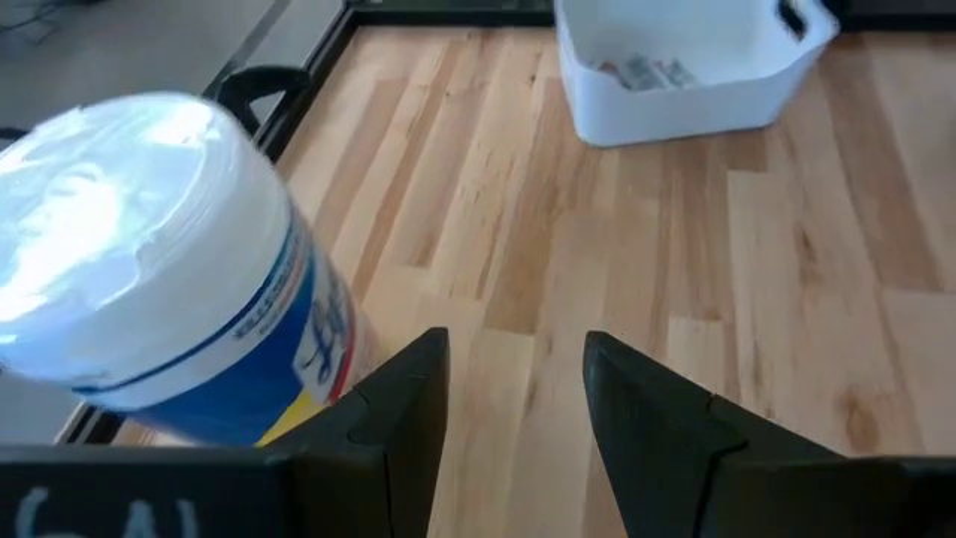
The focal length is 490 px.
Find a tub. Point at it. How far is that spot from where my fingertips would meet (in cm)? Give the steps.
Where the fingertips would meet: pixel (526, 358), depth: about 11.0 cm
Tub: pixel (165, 269), depth: about 13.6 cm
Ahead = object depth - fingertip depth = 13.6 - 11.0 = 2.6 cm
Right of the fingertips: about -10.0 cm
Down from the fingertips: about -2.0 cm
Distance = sqrt(ahead^2 + right^2 + down^2) = sqrt(2.6^2 + (-10.0)^2 + (-2.0)^2) = 10.5 cm
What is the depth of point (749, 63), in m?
0.451
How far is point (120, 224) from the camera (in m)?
0.140
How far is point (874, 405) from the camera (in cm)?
28.7
